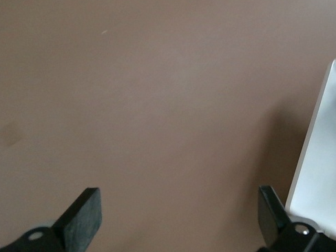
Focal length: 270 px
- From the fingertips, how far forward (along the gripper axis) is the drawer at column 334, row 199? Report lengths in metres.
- The gripper's remaining advance to be level with the drawer at column 334, row 199 is 0.220 metres.
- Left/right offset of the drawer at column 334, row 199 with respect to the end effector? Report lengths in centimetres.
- The lateral move that lines the hand up with the drawer at column 334, row 199 is 21.3 centimetres to the right.
